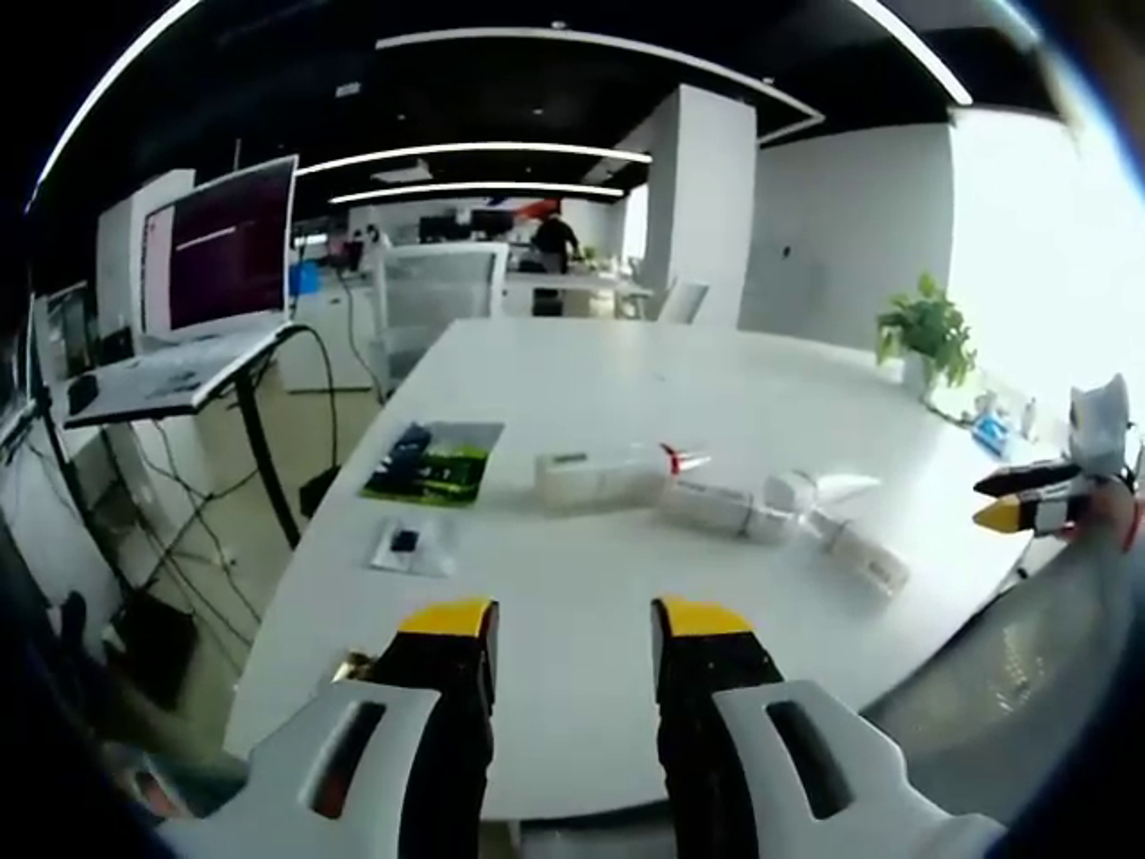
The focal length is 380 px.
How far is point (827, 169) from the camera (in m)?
2.358
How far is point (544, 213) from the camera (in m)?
5.312
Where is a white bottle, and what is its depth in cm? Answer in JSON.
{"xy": [605, 478], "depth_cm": 32.0}
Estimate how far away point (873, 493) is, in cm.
35.5
